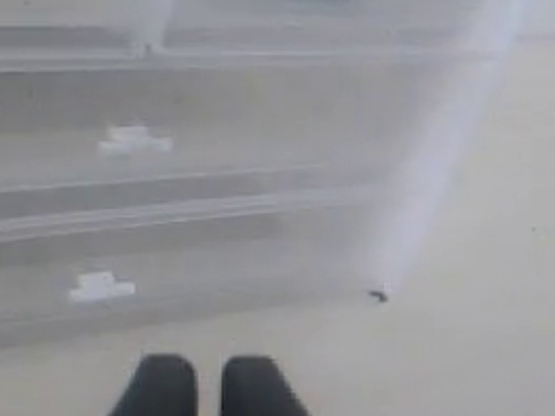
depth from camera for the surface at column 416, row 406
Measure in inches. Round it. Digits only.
18
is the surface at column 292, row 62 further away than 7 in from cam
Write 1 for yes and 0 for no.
1
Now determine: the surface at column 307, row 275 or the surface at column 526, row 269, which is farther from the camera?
surface at column 526, row 269
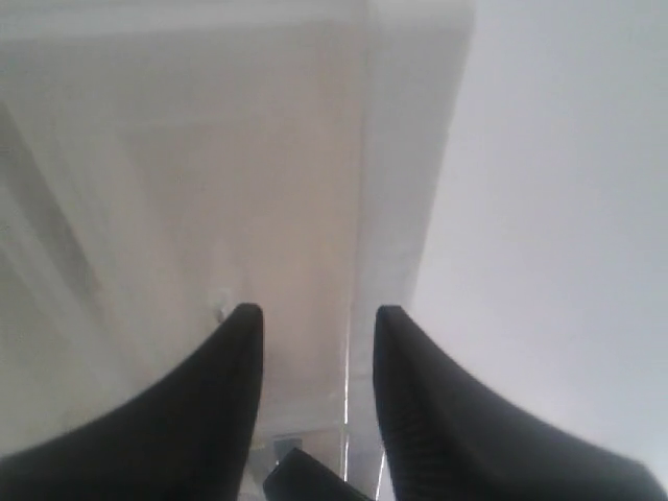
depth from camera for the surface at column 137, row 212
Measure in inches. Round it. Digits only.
5
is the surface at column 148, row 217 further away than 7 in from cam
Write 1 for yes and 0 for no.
0
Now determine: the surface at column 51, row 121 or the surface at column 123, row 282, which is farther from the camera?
surface at column 123, row 282
